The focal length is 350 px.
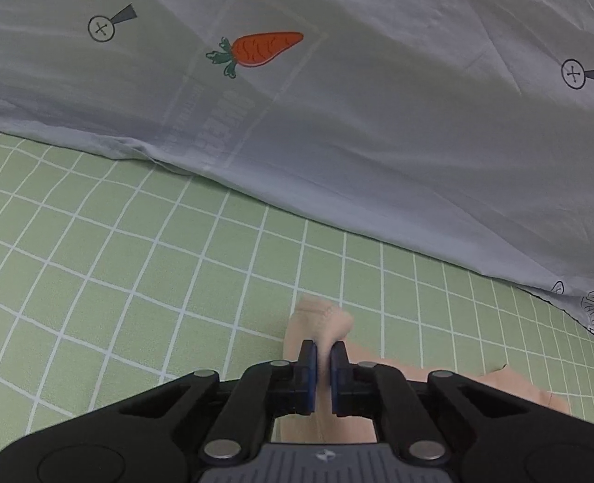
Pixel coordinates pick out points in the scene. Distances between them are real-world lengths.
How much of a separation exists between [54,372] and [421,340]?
0.282 meters

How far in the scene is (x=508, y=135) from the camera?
268 millimetres

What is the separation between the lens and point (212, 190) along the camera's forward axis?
306 millimetres

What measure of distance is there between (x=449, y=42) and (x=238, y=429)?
275mm

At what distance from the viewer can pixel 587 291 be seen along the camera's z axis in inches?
14.35

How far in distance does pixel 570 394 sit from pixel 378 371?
0.383 m

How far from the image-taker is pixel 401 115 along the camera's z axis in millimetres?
276

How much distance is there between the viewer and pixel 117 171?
28.2cm

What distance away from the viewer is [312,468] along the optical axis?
0.052 m

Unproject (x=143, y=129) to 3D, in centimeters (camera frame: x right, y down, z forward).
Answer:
(-14.7, -10.8, 29.7)

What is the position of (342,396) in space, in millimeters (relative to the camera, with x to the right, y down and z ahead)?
(13, 45, 93)

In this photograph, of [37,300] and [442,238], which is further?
[442,238]

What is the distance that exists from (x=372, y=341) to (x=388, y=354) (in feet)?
0.055

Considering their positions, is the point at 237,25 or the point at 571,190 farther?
the point at 571,190

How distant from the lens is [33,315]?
0.599ft

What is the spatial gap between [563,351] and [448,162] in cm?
28.9

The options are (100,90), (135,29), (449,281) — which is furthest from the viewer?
(449,281)

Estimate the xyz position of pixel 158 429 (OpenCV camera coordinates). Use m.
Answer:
(-0.030, 0.039, 0.061)

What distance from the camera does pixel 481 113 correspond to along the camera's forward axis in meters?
0.257

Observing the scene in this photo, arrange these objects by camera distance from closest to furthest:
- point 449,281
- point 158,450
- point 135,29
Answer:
point 158,450
point 135,29
point 449,281

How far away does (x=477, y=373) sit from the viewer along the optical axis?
27.1 centimetres

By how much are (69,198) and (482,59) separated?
0.353m
